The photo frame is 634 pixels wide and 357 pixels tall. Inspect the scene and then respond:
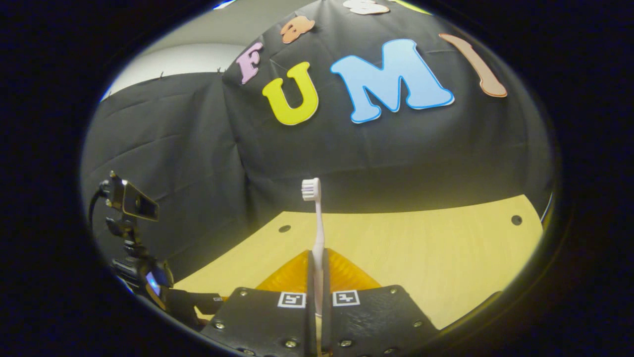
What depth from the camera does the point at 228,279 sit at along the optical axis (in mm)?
342

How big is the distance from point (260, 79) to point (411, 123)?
77.9 centimetres

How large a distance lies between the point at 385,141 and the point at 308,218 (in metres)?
0.459

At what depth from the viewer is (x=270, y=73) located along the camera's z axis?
2.001ft

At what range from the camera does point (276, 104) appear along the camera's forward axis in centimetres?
68.0

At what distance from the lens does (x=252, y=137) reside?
0.836 metres

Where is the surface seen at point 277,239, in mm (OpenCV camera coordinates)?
(-147, 238, 545)

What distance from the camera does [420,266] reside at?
254mm

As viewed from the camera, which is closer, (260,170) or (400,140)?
(400,140)

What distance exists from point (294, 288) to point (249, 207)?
1.035 meters

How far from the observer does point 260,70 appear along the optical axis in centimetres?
62.9

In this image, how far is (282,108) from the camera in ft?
2.213

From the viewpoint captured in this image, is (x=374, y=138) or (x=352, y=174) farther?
(x=352, y=174)

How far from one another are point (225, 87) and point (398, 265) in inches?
55.28

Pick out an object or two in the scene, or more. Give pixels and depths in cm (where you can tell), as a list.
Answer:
- toothbrush (317, 233)
- desktop (420, 253): 29.3 cm

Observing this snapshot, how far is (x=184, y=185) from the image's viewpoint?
646 mm

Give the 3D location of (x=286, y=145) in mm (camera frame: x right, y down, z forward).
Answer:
(-150, -208, 739)

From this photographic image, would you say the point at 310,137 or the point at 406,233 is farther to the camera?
the point at 310,137
